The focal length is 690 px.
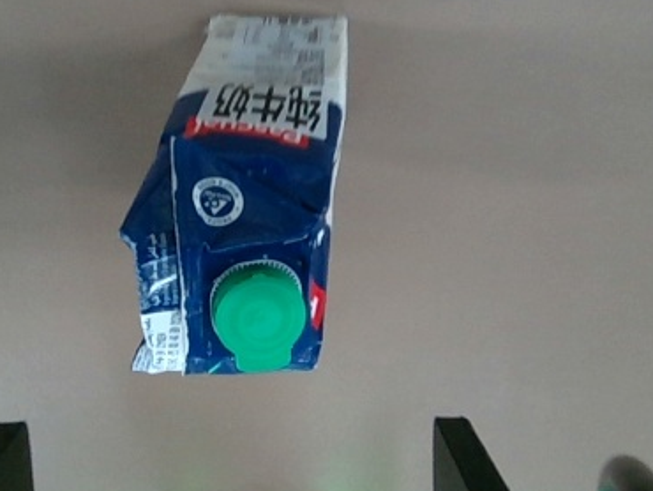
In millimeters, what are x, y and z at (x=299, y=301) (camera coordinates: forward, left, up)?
(227, 9, -18)

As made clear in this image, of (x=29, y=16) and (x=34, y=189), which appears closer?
(x=29, y=16)

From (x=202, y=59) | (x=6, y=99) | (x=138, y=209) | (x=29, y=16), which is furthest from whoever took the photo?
(x=6, y=99)

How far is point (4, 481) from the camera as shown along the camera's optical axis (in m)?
0.134

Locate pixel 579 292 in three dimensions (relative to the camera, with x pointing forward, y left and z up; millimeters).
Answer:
(476, -169, -30)

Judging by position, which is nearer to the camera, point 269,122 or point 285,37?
point 269,122

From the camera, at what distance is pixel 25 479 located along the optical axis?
0.146 m

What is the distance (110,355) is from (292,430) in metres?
0.158

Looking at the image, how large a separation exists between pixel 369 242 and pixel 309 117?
7.85 inches

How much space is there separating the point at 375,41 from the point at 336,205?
4.37 inches

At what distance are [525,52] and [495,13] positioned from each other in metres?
0.029

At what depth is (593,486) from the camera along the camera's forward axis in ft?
1.959

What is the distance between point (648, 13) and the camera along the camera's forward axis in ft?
1.188

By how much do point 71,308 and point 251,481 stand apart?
0.229 metres

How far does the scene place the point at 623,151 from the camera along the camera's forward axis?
41.1cm

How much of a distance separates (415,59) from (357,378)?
25.7 cm

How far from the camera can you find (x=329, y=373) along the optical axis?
1.736 feet

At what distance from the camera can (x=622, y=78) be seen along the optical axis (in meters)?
0.384

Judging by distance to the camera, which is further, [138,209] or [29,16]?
[29,16]

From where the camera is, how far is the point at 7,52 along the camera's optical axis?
38.1 centimetres

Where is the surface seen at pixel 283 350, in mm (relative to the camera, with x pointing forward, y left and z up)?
(232, 15, -35)

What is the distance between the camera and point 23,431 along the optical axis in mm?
148

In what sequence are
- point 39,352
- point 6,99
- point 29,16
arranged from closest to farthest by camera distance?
point 29,16
point 6,99
point 39,352
